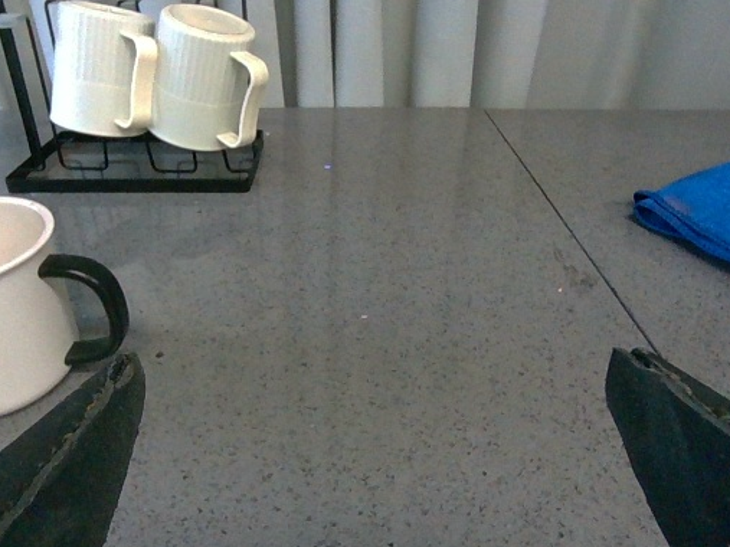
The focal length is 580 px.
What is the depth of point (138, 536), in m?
0.238
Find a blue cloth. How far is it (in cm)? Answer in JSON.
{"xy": [716, 208], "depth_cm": 42.7}
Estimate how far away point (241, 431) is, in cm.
28.6
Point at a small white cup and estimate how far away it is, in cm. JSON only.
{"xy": [104, 42], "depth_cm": 44.8}
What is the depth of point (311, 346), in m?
0.341
